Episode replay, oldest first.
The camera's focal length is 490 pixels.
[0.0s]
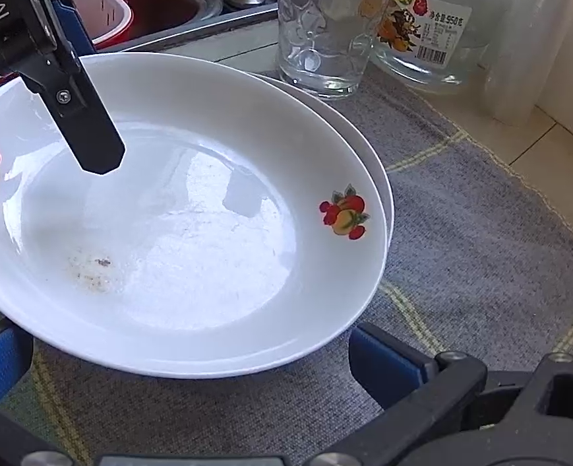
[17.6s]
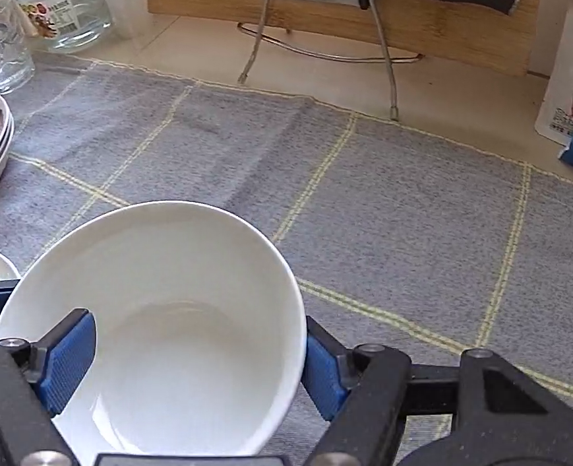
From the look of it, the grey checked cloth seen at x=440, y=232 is 32.0 centimeters from the camera.
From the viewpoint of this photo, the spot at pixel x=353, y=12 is 36.0 centimeters away.
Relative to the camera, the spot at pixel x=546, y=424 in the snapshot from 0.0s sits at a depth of 6.6 centimeters.
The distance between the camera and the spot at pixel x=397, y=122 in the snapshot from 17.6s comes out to 38.8 centimeters.
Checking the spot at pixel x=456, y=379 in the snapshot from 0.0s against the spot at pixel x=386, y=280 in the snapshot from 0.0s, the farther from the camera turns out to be the spot at pixel x=386, y=280 in the snapshot from 0.0s.
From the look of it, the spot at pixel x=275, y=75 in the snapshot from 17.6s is 43.9 centimeters from the camera.
